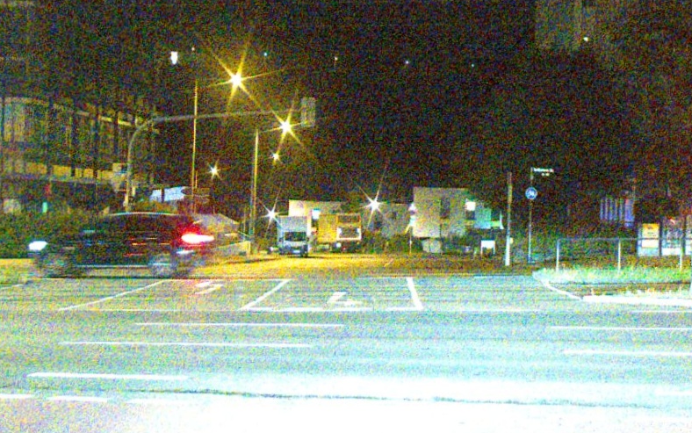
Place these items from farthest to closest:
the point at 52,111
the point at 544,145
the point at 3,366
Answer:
1. the point at 52,111
2. the point at 544,145
3. the point at 3,366

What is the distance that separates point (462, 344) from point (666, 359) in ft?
8.75

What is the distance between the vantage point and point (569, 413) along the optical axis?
11.7 m

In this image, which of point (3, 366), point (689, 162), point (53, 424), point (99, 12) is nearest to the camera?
point (53, 424)

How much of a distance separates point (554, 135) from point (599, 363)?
42.7m

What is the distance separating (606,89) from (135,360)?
150 feet

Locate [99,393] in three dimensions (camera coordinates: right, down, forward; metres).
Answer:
(-2.14, 1.47, 12.69)

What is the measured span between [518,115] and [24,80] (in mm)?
20339

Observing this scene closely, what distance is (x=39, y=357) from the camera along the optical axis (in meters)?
16.0

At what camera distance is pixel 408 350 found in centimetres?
1677

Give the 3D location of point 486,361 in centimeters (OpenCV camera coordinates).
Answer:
(157, 154, 1576)

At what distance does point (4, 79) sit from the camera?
197 feet

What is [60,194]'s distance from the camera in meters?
65.7

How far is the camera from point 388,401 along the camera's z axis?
40.5 ft

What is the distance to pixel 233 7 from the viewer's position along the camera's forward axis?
1104 inches

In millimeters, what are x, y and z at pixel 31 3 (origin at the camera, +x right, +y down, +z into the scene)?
(-12942, -8391, 60543)

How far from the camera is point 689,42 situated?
173 feet

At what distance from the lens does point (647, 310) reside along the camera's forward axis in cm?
2295

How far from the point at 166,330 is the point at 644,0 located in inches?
1464

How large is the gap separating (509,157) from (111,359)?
44.7 m

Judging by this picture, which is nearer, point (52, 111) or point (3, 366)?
point (3, 366)

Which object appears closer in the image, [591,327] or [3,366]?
[3,366]

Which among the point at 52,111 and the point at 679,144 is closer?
the point at 679,144
